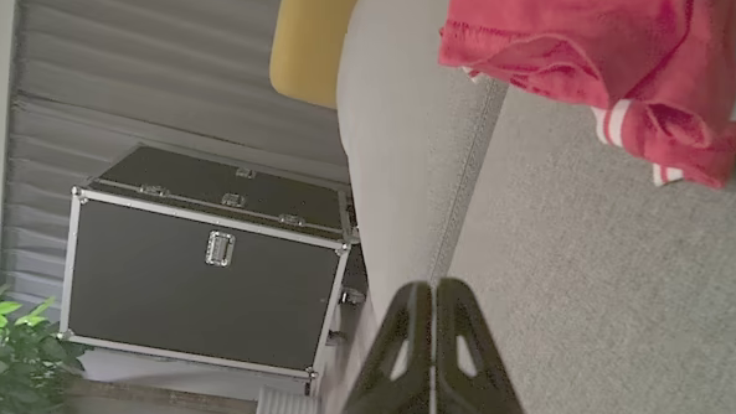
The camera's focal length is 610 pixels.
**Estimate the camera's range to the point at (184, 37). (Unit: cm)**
362.5 cm

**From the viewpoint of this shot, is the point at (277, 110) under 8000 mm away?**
yes

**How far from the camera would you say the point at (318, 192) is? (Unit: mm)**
3482 mm

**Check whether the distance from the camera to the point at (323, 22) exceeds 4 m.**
no

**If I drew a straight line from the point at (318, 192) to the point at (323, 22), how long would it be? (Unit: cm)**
102.6 cm

